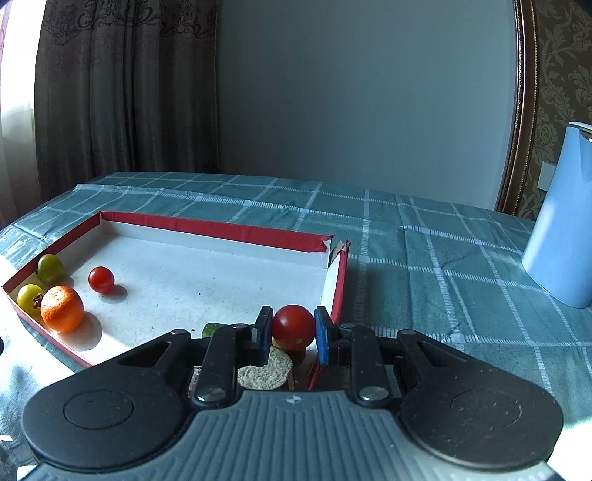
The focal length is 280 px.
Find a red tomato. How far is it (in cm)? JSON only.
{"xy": [293, 326], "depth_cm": 12.7}
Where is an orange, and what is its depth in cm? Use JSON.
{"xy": [62, 309], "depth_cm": 16.0}
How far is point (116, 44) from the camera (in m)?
0.58
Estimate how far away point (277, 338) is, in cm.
12.9
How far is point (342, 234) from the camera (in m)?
0.34
